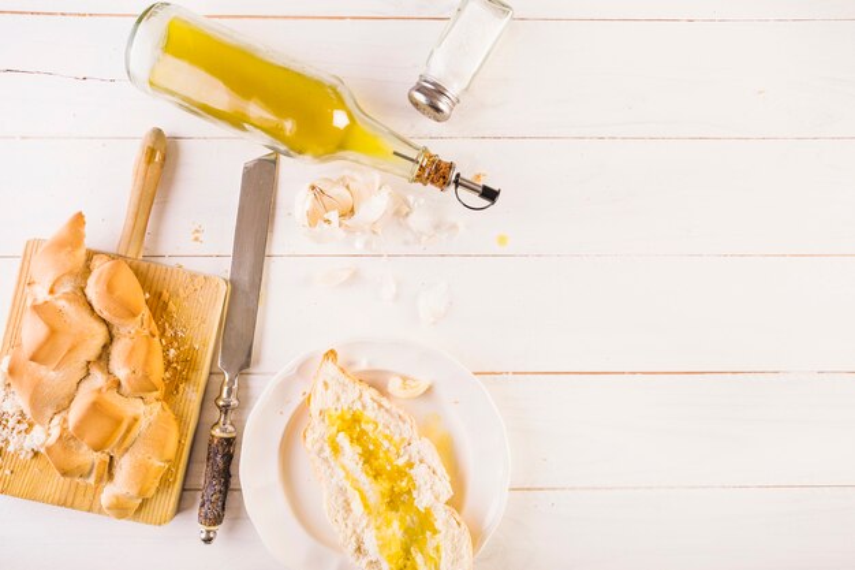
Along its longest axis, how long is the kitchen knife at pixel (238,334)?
about 30.9 centimeters
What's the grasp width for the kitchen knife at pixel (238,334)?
about 2.4 centimeters
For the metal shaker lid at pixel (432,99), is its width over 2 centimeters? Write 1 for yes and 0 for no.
1
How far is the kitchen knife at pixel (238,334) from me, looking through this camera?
about 74.3 centimeters
